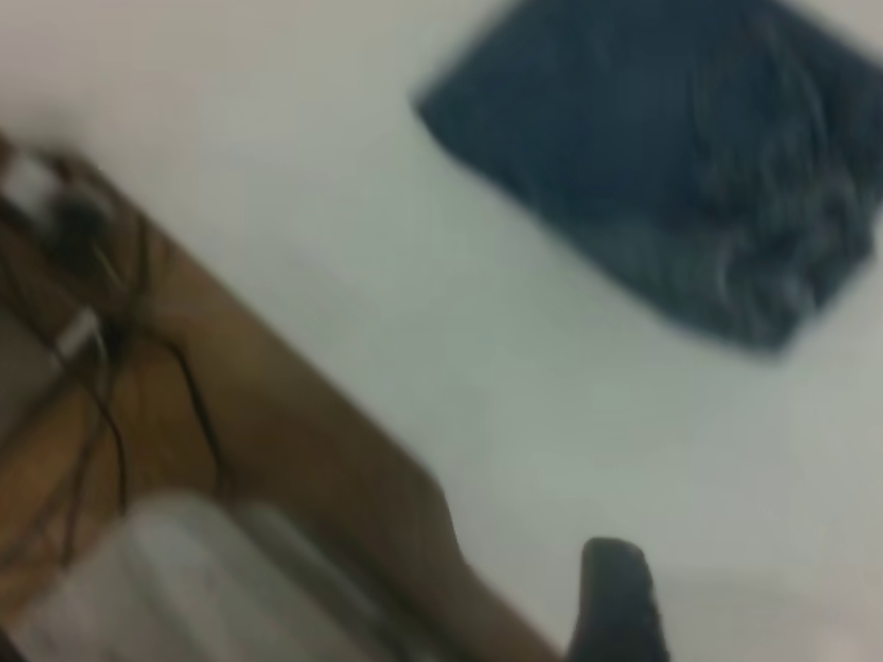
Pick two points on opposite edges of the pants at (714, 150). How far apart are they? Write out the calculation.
Real span ~ 25.0 cm
Edges: (499, 21), (873, 247)
Span in the image = sqrt((873 - 499)**2 + (247 - 21)**2) = 437 px
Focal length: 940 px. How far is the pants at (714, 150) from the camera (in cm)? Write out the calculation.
Distance = focal length * real span / span in the image = 940 * 25.0 / 437 = 53.8 cm
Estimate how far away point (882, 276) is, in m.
0.51
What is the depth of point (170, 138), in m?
0.58
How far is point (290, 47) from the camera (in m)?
0.59
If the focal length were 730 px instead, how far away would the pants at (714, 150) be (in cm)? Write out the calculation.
Distance = focal length * real span / span in the image = 730 * 25.0 / 437 = 41.8 cm
